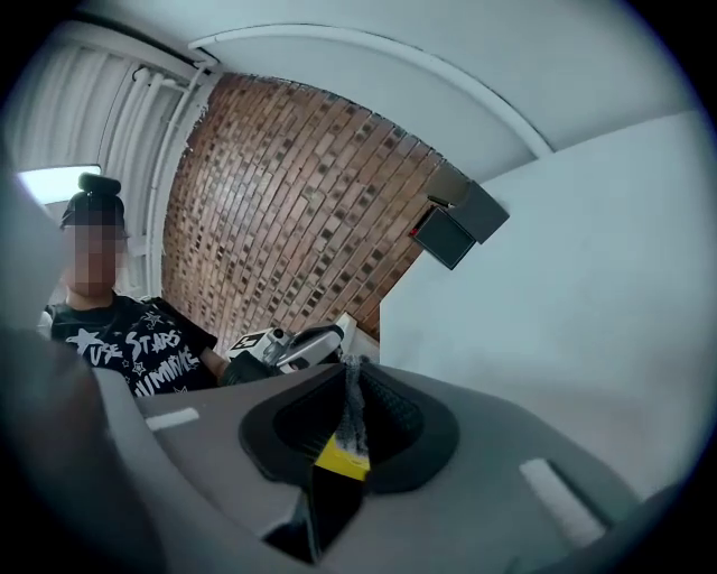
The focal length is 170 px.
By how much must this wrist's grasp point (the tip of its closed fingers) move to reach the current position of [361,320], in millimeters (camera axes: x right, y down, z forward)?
(31, 135, 729)

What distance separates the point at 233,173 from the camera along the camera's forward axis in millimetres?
693

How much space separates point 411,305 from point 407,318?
0.04 m

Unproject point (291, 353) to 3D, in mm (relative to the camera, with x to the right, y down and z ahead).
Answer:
(-87, 96, 211)

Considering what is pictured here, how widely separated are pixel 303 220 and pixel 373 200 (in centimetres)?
32.4

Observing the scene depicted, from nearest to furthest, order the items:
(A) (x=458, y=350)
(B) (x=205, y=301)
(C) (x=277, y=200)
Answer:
(A) (x=458, y=350)
(C) (x=277, y=200)
(B) (x=205, y=301)

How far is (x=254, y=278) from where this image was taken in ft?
2.85

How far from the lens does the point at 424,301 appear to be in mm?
376

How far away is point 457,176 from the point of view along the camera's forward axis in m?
0.28

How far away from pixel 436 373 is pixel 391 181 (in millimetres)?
670

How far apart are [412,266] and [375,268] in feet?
0.58

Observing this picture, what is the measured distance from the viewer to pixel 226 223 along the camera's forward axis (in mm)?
790

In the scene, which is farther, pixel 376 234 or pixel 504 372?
pixel 376 234

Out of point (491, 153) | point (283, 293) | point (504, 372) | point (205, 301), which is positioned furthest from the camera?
point (205, 301)

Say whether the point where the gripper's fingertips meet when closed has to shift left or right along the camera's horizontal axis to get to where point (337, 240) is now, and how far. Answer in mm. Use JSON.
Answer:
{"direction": "left", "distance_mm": 75}

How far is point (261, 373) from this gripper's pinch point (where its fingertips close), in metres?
0.17

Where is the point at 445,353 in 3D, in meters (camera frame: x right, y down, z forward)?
(0.125, 0.100, 0.212)

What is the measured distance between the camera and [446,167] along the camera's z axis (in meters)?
0.29

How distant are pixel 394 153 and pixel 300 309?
2.821 ft

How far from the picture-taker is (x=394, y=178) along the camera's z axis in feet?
1.99

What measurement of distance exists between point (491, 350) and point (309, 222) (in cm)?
75.4

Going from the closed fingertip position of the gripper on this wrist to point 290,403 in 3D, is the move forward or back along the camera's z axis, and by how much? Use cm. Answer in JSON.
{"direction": "back", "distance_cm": 5.3}

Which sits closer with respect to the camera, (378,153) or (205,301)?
(378,153)

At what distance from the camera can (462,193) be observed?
0.29 m

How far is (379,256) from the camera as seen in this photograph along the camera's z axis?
717 millimetres

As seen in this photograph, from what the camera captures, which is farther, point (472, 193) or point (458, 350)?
point (472, 193)

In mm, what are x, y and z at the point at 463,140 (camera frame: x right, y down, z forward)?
(324, -430, 373)
